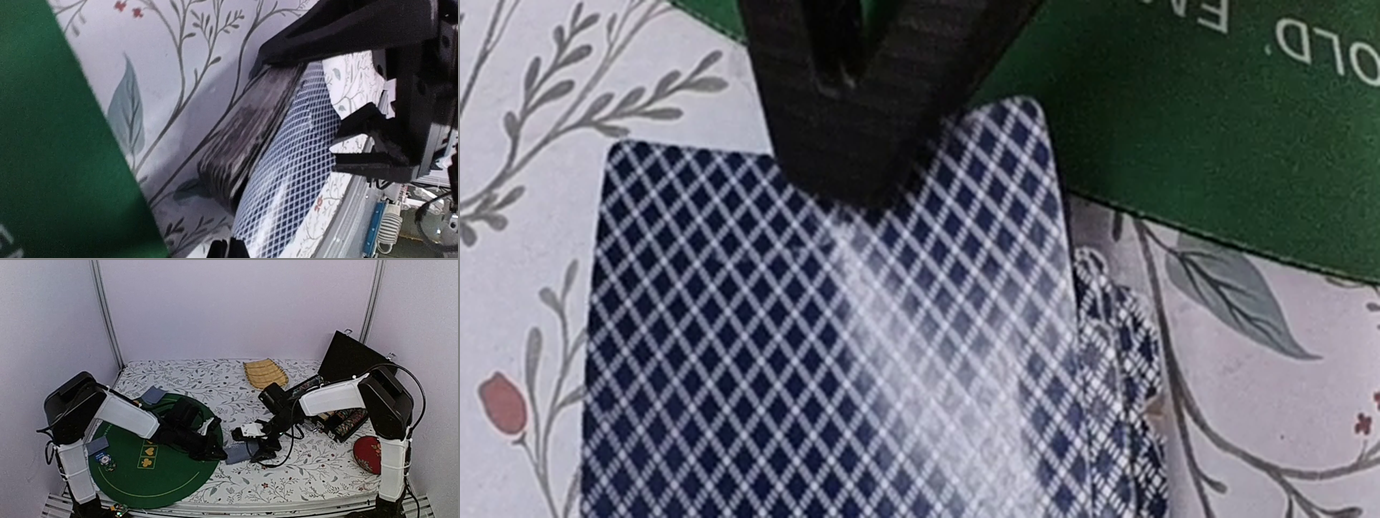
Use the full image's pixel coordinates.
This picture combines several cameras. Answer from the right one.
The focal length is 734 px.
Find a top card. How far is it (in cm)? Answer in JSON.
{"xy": [830, 485], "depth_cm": 7.8}
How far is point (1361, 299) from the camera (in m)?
0.114
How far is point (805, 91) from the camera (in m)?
0.085
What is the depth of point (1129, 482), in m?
0.078
